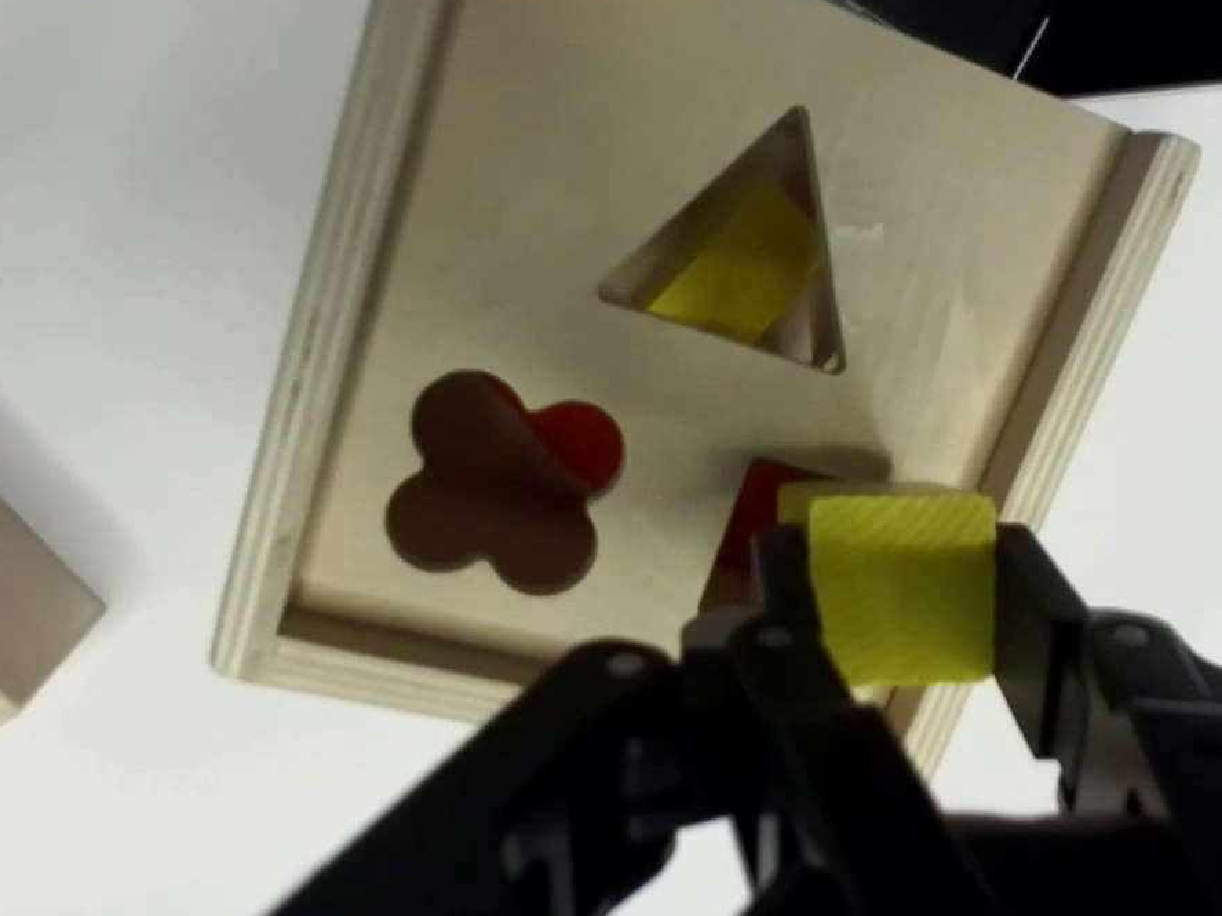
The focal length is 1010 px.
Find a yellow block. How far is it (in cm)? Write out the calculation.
Position in the image: (901, 550)
Endpoints: (901, 493), (901, 685)
Span in the image = 685 − 493 = 192 px
True span ≈ 3.1 cm
Depth = focal length × true span ÷ span in the image = 1010 × 3.1 ÷ 192 = 16.3 cm
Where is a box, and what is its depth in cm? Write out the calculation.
Position in the image: (577, 109)
Endpoints: (303, 280), (1062, 468)
Span in the image = √((1062 − 303)² + (468 − 280)²) = 782 px
True span ≈ 14.1 cm
Depth = focal length × true span ÷ span in the image = 1010 × 14.1 ÷ 782 = 18.2 cm
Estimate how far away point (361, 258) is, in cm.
15.8
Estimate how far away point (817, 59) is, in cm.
17.3
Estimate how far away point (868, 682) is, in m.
0.165
